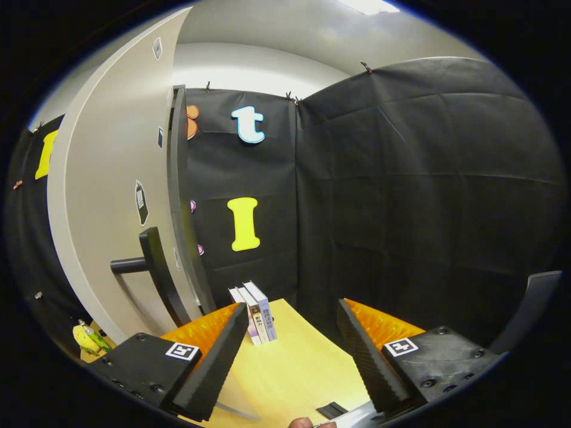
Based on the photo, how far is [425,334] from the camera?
0.196 feet

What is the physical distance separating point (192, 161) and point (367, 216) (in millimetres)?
797

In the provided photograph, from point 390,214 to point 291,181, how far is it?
0.560 meters

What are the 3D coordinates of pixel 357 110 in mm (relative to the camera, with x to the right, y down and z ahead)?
(305, -513, 686)

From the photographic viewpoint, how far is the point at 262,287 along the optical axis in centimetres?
97.0

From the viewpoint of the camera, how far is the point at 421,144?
506mm

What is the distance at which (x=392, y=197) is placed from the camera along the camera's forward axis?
2.094 feet

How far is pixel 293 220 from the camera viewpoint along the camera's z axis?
41.13 inches

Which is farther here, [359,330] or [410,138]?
[410,138]

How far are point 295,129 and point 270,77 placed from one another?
51.9 centimetres

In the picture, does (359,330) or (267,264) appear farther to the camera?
(267,264)

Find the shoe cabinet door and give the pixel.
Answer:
[102,196]

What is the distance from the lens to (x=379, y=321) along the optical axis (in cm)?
9.5

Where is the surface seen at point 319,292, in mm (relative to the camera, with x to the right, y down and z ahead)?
(187, 492, 980)

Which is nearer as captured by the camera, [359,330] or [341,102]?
[359,330]

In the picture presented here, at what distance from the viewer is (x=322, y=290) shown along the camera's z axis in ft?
3.174

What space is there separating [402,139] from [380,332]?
714mm

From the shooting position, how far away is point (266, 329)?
602 millimetres
